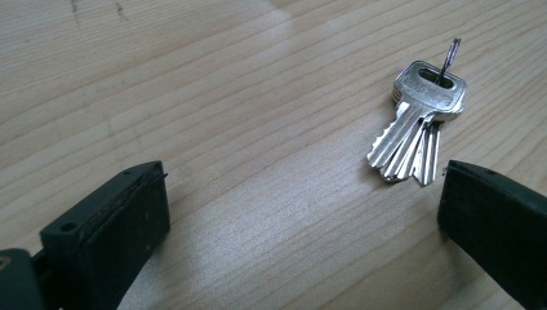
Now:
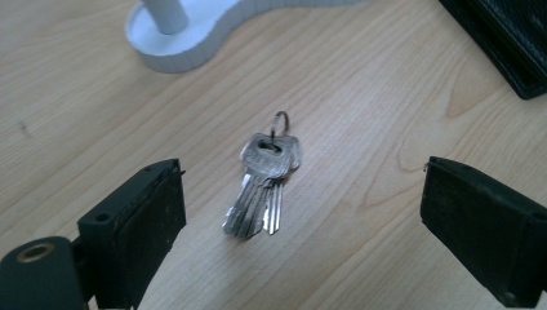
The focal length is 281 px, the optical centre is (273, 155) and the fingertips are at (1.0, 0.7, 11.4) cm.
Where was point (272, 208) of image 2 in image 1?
[427, 155]
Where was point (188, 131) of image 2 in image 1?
[318, 49]
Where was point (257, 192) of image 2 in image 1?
[414, 127]
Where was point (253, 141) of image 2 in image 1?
[412, 68]
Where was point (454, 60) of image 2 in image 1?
out of view
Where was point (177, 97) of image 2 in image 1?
[306, 13]
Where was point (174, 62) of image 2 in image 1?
out of view
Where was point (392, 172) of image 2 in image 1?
out of view
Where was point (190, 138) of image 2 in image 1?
[320, 57]
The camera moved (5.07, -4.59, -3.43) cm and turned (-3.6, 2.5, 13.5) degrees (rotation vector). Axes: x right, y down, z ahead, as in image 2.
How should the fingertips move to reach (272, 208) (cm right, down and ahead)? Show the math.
Match in image 1: (427, 155)
Lens distortion: small
With the camera's turn undone = (427, 155) rotated by (3.6, -2.5, -13.5) degrees = (406, 104)
Shift in x = 406 - 272 = 134 px
Pixels from centre = 406 - 273 = 133 px
Depth = (focal length * move right - pixels from centre * move ahead) / shift = (281 * 5.07 - 133 * (-3.43)) / 134 = (1424.67 - (-456.19)) / 134 = 1880.86 / 134 = 14.0 cm
Right of the camera = (x - centre x) * depth / focal length = (272 - 273) * 14.0 / 281 = 0.0 cm
Down from the camera = (y - centre y) * depth / focal length = (208 - 155) * 14.0 / 281 = 2.6 cm
Offset = (right, down, depth) - fingertips = (0.0, 2.6, 14.0) - (1.0, 0.7, 11.4) = (-1.0, 1.9, 2.6) cm
Would the fingertips close on that exact spot? no
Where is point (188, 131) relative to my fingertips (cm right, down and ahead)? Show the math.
Match in image 1: (318, 49)
Lens distortion: small
With the camera's turn undone = (318, 49) rotated by (3.6, -2.5, -13.5) degrees = (278, 23)
Shift in y = 23 - 131 = -108 px
Pixels from centre = 23 - 155 = -132 px
Depth = (focal length * move down - pixels from centre * move ahead) / shift = (281 * (-4.59) - (-132) * (-3.43)) / (-108) = (-1289.79 - 452.76) / (-108) = -1742.55 / (-108) = 16.1 cm
Right of the camera = (x - centre x) * depth / focal length = (188 - 273) * 16.1 / 281 = -4.9 cm
Down from the camera = (y - centre y) * depth / focal length = (131 - 155) * 16.1 / 281 = -1.4 cm
Offset = (right, down, depth) - fingertips = (-4.9, -1.4, 16.1) - (1.0, 0.7, 11.4) = (-5.9, -2.1, 4.7) cm
Would the fingertips close on that exact spot? no
